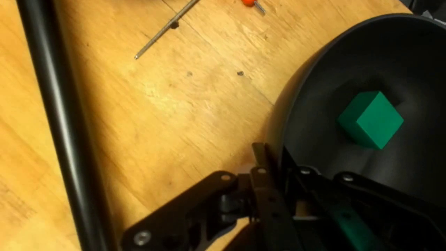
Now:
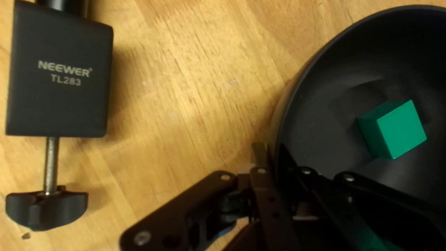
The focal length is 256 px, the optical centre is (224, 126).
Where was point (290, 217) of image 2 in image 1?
on the gripper
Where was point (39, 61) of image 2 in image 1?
out of view
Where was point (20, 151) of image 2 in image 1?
out of view
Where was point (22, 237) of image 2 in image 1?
out of view
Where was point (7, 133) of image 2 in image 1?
out of view
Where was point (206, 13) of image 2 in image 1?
hidden
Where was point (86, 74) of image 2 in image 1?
out of view
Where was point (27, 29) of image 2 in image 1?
out of view
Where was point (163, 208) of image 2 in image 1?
on the gripper
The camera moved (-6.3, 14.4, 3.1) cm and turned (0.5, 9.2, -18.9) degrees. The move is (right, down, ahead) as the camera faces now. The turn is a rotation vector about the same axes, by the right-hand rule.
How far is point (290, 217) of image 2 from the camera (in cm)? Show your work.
Match in image 1: it moves with the camera, so can't triangulate
Depth by eye ≈ 8.9 cm
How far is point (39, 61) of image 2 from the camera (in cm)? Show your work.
Match in image 1: out of view, so can't triangulate
Depth by eye ≈ 13.3 cm
